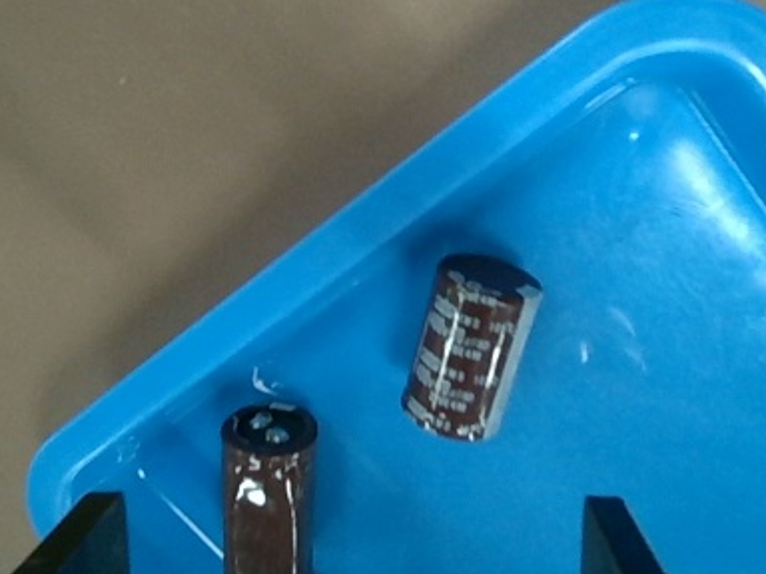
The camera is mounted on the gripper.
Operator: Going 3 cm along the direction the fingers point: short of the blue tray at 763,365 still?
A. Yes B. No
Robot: A
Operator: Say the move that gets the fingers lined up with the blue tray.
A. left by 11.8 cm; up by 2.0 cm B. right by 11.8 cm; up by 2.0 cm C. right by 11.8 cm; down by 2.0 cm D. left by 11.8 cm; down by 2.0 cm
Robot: B
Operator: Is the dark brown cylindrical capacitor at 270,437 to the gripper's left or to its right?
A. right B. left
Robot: B
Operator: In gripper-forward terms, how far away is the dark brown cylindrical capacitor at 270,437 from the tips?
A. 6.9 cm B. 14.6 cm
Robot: A
